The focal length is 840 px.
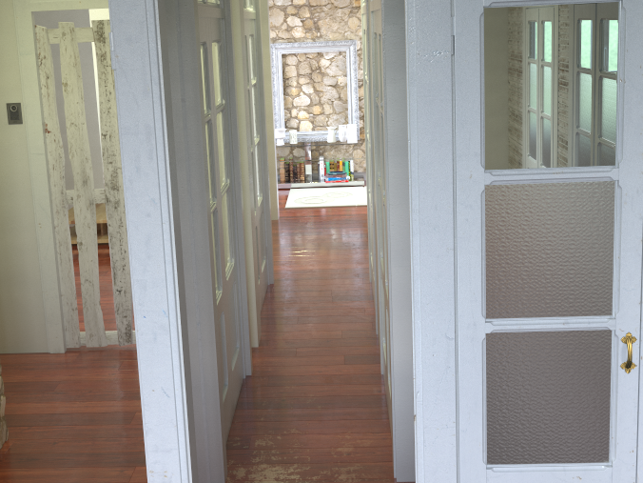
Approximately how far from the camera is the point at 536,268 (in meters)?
2.41

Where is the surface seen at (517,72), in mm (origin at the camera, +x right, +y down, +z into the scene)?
(532, -456, 2265)

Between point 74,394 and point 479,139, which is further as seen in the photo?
point 74,394

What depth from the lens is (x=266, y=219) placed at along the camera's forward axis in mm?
6648

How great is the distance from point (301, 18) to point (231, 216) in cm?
626

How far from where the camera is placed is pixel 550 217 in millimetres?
2368

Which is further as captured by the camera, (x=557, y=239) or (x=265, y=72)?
(x=265, y=72)

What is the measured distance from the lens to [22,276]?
541 cm

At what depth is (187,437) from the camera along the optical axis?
257 centimetres

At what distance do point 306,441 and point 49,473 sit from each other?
1.23m

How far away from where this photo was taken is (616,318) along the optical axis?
7.95 feet

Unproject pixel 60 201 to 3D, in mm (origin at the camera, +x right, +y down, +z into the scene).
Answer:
(-1658, -253, 5303)

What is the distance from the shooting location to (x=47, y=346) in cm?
553

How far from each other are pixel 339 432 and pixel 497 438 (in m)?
1.90

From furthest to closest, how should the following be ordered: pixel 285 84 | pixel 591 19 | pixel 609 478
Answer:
pixel 285 84, pixel 609 478, pixel 591 19

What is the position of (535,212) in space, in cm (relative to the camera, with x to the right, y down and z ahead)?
(59, -8, 236)

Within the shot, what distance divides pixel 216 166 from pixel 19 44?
1.77 metres

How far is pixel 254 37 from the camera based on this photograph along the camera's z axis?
6.20 metres

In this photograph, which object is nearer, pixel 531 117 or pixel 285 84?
pixel 531 117

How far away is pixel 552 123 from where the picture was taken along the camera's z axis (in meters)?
2.30

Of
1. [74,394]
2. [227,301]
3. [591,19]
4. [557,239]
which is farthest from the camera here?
[74,394]

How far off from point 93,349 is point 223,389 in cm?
159

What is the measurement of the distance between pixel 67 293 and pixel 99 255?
2389mm
